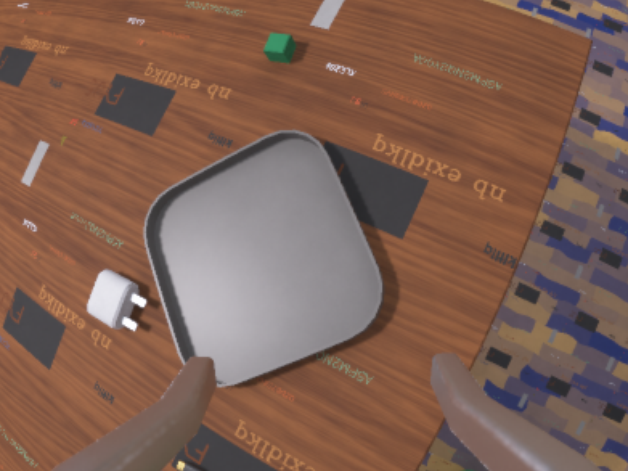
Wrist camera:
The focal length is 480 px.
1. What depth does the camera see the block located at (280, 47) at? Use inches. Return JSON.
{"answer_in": 16}
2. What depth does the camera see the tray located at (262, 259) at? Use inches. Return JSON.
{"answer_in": 15}
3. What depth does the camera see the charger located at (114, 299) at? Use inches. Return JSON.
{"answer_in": 15}
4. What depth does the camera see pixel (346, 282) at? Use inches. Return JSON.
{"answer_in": 14}
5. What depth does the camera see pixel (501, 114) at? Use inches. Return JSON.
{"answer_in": 14}
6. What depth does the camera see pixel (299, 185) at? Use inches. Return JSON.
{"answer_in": 15}
